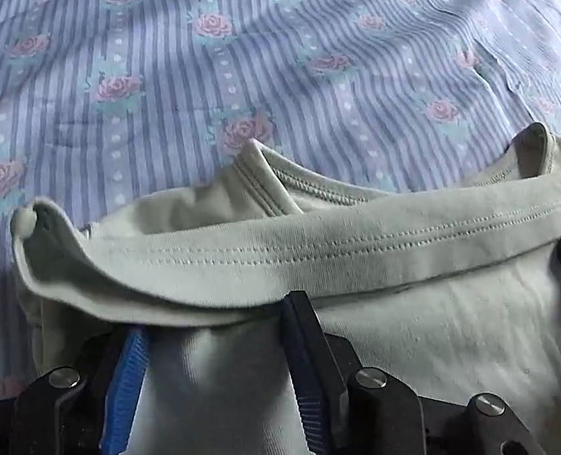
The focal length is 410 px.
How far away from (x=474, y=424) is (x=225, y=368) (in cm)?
6.8

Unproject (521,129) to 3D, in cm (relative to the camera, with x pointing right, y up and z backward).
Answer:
(14.1, 5.3, -20.2)

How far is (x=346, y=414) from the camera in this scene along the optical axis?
72mm

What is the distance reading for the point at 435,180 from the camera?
0.169m

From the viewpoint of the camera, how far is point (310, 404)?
3.24 inches

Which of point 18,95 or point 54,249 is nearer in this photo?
point 54,249

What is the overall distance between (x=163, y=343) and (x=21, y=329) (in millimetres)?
48

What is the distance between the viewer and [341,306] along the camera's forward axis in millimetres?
128

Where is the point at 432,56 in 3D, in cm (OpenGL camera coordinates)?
(9.4, 9.8, -21.6)

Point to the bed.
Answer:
[153,14]

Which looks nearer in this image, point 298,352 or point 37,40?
point 298,352

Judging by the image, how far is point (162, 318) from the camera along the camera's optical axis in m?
0.105

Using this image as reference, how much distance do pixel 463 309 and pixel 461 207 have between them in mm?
38

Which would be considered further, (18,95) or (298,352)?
(18,95)

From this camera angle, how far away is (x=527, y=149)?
0.188 meters

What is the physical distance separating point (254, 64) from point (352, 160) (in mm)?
69

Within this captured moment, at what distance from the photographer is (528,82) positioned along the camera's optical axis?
0.234 m

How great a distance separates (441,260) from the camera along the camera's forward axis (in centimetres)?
13.7
